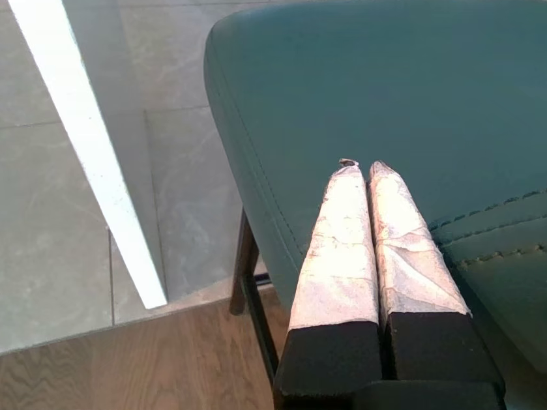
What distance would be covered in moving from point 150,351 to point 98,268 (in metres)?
0.23

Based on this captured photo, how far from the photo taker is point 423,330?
0.07m

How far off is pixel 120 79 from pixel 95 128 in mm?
272

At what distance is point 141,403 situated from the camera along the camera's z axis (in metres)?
0.77

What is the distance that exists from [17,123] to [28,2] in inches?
36.22

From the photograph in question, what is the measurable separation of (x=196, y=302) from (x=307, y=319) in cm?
85.2

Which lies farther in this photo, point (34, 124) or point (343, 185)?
point (34, 124)

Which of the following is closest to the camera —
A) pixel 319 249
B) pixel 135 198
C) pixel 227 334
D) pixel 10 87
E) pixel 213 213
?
pixel 319 249

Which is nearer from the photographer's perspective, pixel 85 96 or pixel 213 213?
pixel 85 96

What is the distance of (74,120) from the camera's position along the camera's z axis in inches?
20.54

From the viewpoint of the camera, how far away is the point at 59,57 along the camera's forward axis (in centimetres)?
46.6

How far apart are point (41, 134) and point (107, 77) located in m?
0.67

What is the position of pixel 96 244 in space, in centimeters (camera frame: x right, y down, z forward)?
(-38.3, 8.6, 98.0)

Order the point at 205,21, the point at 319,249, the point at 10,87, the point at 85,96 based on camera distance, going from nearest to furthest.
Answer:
the point at 319,249, the point at 85,96, the point at 10,87, the point at 205,21

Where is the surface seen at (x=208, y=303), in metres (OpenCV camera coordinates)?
(-0.129, 0.203, 0.895)

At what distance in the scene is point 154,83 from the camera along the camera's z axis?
1.35 meters

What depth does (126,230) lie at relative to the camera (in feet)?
2.29

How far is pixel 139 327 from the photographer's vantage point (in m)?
0.86

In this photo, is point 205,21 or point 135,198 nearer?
point 135,198

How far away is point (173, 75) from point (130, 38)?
0.26m

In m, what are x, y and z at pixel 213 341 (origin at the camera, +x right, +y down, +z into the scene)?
(-0.113, 0.266, 0.846)

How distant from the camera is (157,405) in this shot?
0.76 metres

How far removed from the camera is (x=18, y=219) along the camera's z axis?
1.02 meters
